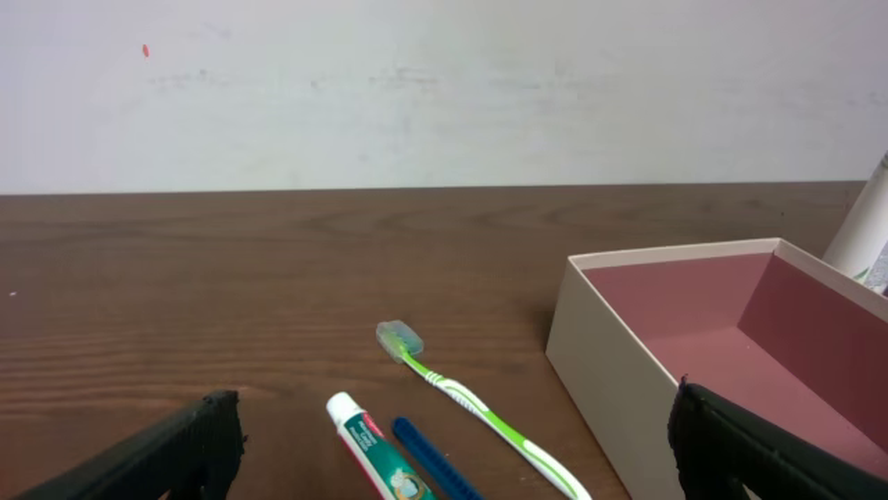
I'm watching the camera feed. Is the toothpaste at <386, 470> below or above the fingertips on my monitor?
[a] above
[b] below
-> b
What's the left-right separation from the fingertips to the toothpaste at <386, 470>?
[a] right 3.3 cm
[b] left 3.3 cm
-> b
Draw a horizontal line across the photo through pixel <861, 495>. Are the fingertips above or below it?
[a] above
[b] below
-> a
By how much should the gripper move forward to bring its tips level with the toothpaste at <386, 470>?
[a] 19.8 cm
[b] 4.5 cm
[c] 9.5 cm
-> c
